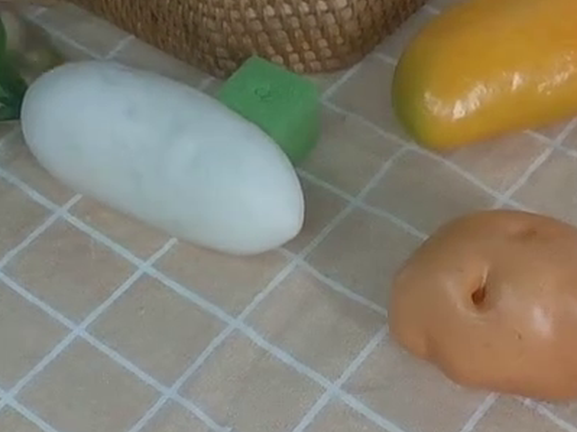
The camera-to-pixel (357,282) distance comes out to 52.8cm.
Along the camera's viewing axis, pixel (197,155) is 50.7cm out.
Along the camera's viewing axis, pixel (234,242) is 51.9cm out.
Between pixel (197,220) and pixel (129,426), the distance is 8.6cm.
